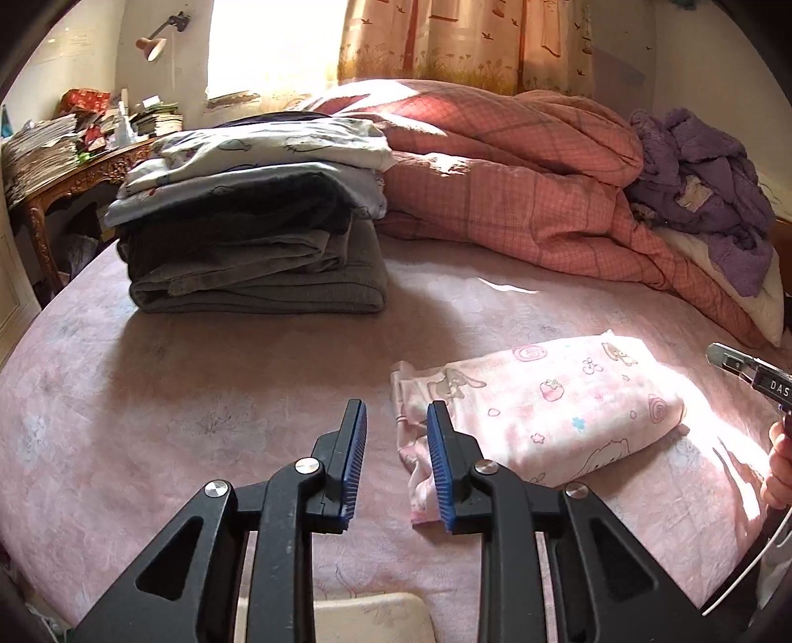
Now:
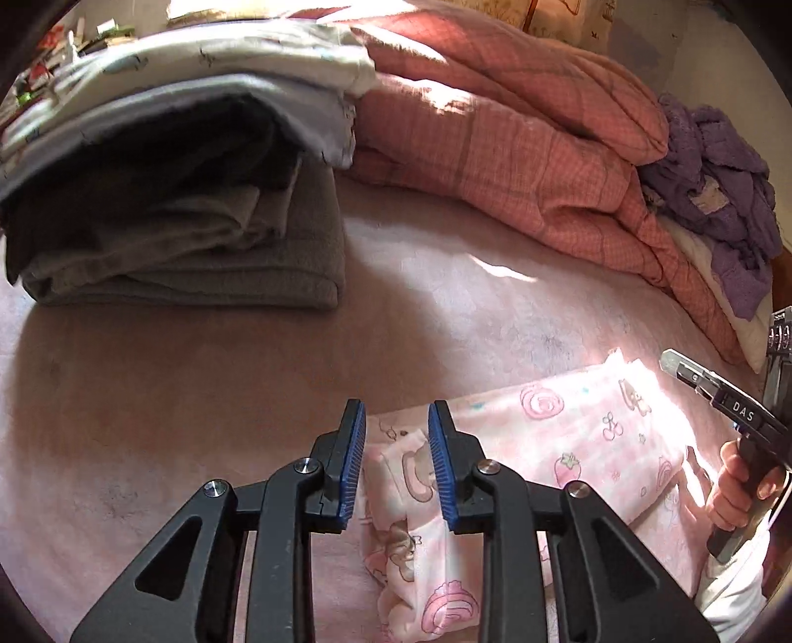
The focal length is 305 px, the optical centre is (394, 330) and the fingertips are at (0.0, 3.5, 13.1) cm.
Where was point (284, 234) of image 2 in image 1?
[346, 261]
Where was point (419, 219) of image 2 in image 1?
[439, 258]
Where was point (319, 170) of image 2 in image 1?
[363, 221]
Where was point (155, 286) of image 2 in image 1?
[251, 297]
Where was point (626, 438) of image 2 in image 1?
[608, 375]
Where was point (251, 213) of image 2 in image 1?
[325, 246]
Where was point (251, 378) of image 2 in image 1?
[324, 349]
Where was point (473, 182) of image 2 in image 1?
[477, 226]
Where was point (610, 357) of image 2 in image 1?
[600, 335]
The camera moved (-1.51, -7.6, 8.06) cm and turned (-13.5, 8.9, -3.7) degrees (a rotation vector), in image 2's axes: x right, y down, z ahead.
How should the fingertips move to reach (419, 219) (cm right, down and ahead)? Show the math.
Match in image 1: (439, 258)
Lens distortion: too large to triangulate
Depth by eye ≈ 30.0 cm
Right of the camera ≈ 2.6 cm
Down from the camera ≈ -11.5 cm
Offset = (right, down, depth) − fingertips = (2.6, -11.5, 30.0) − (0.0, 3.5, 13.1) = (2.6, -15.0, 16.9) cm
If I closed now, would that point be between the fingertips? no
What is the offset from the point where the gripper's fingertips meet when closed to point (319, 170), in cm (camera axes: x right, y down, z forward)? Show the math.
Match in image 1: (363, 221)
Lens distortion: too large to triangulate
Depth by eye ≈ 22.9 cm
Right of the camera ≈ -6.5 cm
Down from the camera ≈ -13.7 cm
Offset = (right, down, depth) − fingertips = (-6.5, -13.7, 22.9) − (0.0, 3.5, 13.1) = (-6.5, -17.2, 9.8) cm
If I closed now, would that point be between the fingertips? no
